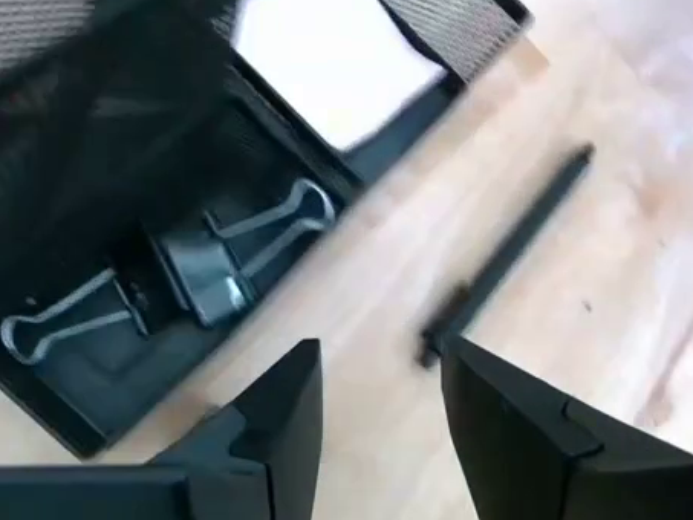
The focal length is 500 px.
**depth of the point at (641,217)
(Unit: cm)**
25.7 cm.

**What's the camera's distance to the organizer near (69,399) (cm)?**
14.6 cm.

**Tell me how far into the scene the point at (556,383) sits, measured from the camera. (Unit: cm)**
21.1 cm.

